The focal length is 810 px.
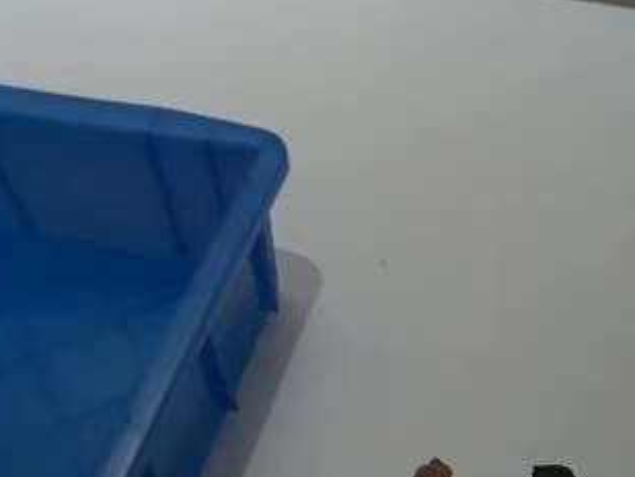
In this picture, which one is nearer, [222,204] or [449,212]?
[222,204]

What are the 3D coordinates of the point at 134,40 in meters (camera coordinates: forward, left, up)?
(0.453, 0.100, 0.108)

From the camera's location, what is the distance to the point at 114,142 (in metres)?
0.30

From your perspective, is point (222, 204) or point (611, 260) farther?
point (611, 260)

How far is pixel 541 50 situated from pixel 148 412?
298 millimetres

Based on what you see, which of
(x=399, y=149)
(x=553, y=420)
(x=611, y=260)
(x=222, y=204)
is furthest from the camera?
(x=399, y=149)

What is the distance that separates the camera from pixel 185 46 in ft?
1.46

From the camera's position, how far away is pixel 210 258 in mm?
246

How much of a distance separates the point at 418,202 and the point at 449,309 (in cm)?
5.9

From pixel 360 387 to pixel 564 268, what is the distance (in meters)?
0.10

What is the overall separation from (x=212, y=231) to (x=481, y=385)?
0.12 metres

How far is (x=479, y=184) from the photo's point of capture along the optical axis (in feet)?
1.18

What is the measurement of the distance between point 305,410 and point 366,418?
2.2cm

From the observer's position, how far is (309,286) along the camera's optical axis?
32.8 cm

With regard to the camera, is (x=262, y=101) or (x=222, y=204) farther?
(x=262, y=101)

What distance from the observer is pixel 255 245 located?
284 millimetres

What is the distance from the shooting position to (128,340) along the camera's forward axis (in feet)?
1.02

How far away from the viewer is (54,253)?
1.127ft

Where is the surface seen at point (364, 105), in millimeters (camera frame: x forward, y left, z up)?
(402, -23, 65)

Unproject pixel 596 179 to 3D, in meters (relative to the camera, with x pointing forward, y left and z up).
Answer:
(0.358, -0.124, 0.026)

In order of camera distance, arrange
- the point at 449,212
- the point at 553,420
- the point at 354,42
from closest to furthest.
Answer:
the point at 553,420
the point at 449,212
the point at 354,42

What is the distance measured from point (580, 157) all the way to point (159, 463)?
0.24 meters

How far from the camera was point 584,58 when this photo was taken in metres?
0.41
